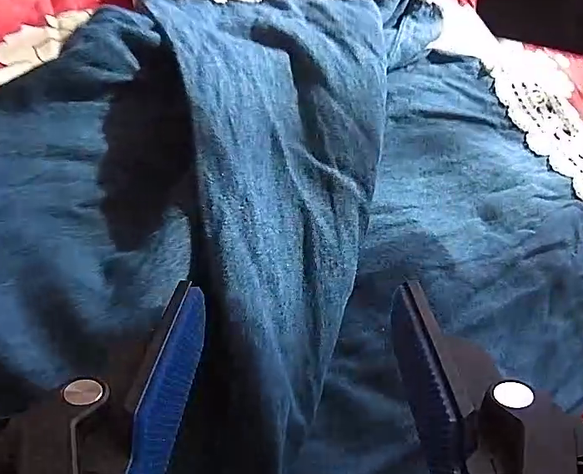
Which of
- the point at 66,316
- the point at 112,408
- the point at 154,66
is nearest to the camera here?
the point at 112,408

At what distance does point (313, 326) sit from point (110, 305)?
5.8 cm

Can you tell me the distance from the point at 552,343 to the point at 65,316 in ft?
0.604

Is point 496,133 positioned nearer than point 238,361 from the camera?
No

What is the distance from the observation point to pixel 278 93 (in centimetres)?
17.8

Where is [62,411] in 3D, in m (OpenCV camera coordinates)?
(-0.036, 0.029, 0.073)

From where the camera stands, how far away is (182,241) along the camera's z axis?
139mm

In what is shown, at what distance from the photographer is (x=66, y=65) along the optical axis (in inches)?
6.02

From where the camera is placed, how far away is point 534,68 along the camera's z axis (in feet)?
1.042

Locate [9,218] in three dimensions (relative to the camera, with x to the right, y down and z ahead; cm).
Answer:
(-8.0, -0.3, 13.1)

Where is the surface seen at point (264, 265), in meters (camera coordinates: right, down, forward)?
(-0.007, 0.008, 0.145)

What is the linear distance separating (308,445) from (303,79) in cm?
12.6

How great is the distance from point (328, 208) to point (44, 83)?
10.3cm

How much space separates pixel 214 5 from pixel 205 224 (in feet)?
0.410

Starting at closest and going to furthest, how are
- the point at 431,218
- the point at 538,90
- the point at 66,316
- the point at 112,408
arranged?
the point at 112,408, the point at 66,316, the point at 431,218, the point at 538,90

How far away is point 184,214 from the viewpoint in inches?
5.64

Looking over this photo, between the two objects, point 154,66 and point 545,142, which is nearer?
point 154,66

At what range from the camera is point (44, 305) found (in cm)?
11.9

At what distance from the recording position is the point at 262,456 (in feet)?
0.404

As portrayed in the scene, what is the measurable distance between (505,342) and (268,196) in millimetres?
108

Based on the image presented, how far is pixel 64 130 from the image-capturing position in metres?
0.154

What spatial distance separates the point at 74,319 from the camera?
12.0cm

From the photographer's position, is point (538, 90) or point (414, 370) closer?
point (414, 370)
